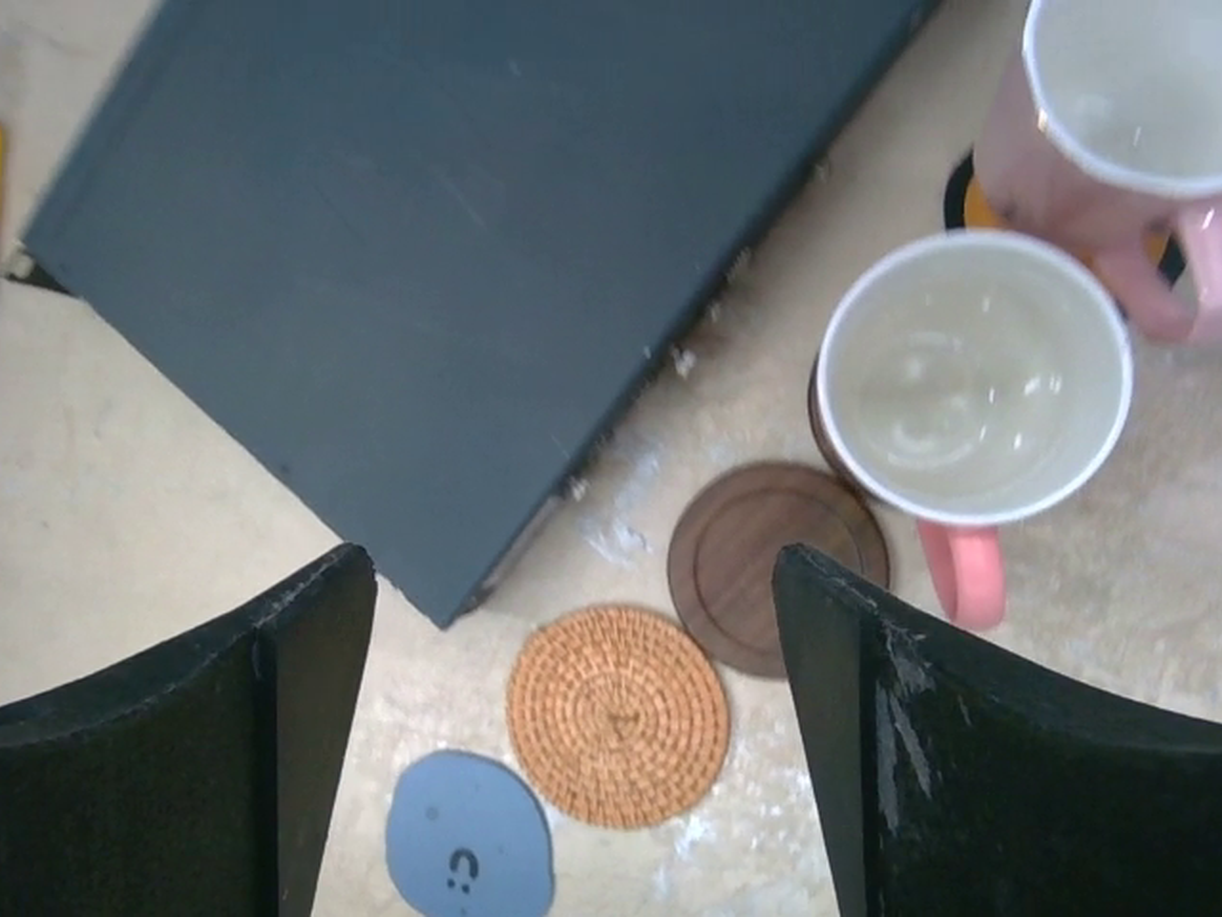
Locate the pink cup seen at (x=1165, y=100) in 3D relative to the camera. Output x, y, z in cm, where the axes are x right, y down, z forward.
(18.9, -12.0, 26.5)
